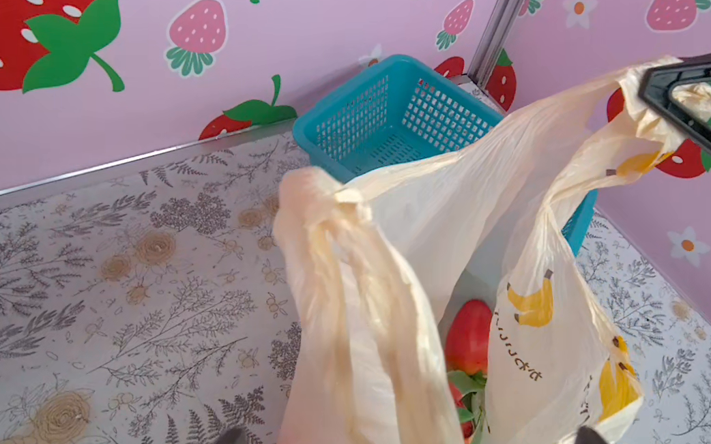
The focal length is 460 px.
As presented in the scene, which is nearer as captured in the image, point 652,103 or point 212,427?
point 652,103

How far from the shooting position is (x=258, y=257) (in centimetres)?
56.4

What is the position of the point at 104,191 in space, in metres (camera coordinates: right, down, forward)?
(-0.288, -0.037, 0.578)

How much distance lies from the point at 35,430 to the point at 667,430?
655 mm

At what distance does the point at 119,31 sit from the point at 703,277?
86.7 cm

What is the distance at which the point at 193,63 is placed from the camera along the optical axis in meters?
0.580

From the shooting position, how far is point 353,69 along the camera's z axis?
730 millimetres

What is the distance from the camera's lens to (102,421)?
44.6 centimetres

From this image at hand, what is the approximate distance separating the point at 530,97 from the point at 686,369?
0.501 metres

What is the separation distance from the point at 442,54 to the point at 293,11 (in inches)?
13.32

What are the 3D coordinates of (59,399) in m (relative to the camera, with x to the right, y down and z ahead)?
(-0.256, 0.143, 0.450)

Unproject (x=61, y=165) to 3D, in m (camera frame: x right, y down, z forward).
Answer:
(-0.342, -0.066, 0.589)

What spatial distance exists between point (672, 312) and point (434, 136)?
17.04 inches

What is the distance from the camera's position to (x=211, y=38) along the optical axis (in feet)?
1.864

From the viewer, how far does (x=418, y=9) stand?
71.3cm

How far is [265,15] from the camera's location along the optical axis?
0.582m

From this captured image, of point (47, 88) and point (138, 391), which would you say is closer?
point (138, 391)

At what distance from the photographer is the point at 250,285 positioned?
54.3cm

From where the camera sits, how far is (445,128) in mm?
692

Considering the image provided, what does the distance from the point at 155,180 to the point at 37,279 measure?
0.505 feet

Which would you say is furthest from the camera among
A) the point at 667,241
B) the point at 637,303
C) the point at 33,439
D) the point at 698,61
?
the point at 667,241

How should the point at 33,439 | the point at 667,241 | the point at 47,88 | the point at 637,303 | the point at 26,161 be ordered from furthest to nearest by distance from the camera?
the point at 667,241
the point at 637,303
the point at 26,161
the point at 47,88
the point at 33,439

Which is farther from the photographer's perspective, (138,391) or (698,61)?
(138,391)
